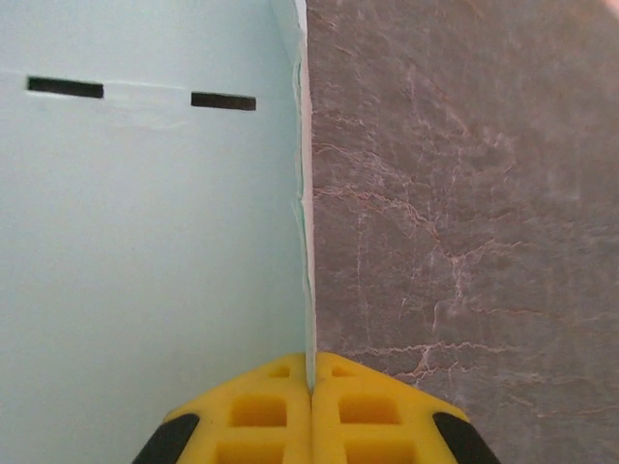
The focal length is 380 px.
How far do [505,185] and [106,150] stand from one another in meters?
0.191

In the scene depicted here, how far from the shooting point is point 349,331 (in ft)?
0.475

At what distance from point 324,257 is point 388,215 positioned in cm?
3.8

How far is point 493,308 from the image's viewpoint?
0.182 meters

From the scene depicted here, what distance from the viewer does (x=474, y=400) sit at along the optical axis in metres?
0.165

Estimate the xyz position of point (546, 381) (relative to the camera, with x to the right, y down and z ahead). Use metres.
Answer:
(0.117, 0.077, 0.188)

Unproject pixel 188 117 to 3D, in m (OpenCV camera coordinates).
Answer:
(-0.042, -0.038, 0.127)

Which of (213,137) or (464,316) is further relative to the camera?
(464,316)

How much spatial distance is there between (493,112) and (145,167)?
190 mm

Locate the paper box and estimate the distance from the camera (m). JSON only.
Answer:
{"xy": [145, 241], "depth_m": 0.113}

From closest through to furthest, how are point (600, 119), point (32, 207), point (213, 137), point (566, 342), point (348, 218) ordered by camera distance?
point (32, 207)
point (213, 137)
point (348, 218)
point (566, 342)
point (600, 119)

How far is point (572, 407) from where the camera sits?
7.57 inches

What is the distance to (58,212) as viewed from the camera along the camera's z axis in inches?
4.14

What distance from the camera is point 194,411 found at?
0.065 meters

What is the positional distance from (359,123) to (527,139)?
0.122m

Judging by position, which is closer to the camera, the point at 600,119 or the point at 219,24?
the point at 219,24

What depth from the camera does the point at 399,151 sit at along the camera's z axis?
6.93 inches

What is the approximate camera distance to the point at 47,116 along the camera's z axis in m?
0.109
